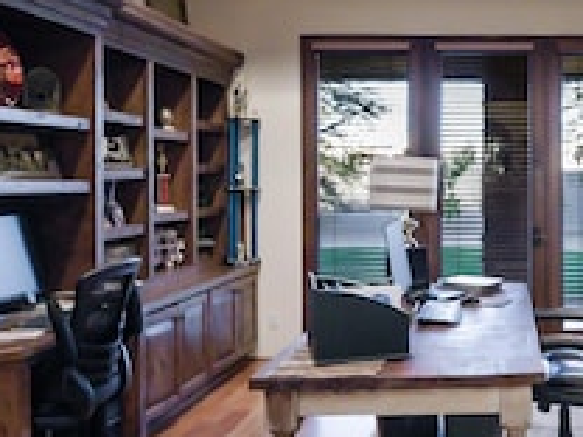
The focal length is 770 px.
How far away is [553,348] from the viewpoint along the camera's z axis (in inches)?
121

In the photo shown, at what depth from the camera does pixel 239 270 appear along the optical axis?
5.49m

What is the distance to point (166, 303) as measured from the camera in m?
4.34

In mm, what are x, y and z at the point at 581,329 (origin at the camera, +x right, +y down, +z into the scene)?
(2089, 821, 5289)

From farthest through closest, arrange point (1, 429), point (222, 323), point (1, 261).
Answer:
point (222, 323) > point (1, 261) > point (1, 429)

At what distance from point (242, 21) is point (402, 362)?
4084 mm

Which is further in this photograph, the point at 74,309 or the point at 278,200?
the point at 278,200

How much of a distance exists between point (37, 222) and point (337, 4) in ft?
8.81

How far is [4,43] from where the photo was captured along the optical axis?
12.2 ft

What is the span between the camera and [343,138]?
19.2ft

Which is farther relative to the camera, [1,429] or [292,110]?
[292,110]

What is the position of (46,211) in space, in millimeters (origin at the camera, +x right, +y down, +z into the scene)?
(-1077, -45, 4161)

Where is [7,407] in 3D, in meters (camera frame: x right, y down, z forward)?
(-0.90, 0.64, 3.07)

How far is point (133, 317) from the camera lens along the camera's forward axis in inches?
142

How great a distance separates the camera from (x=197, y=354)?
4.84m

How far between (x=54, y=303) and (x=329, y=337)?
1167 millimetres

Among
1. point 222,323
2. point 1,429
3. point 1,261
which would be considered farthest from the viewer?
point 222,323

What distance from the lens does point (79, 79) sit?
13.1 ft

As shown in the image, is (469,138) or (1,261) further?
(469,138)

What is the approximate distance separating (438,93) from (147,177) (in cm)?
211

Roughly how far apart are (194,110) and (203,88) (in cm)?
46

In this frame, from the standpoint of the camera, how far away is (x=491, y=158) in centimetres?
555

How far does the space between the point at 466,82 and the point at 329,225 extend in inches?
58.3
